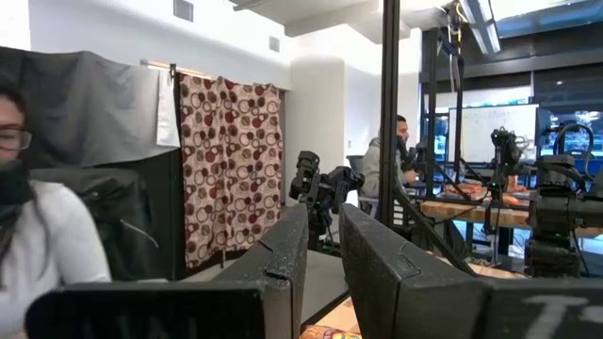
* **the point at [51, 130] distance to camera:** 2.02 m.
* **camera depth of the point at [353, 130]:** 4.44 m.
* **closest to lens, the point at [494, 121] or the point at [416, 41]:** The point at [494, 121].
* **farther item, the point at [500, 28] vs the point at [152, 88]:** The point at [500, 28].
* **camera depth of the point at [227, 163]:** 3.39 m.
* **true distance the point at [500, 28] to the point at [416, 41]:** 1.44 m.
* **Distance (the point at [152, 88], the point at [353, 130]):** 2.78 m.
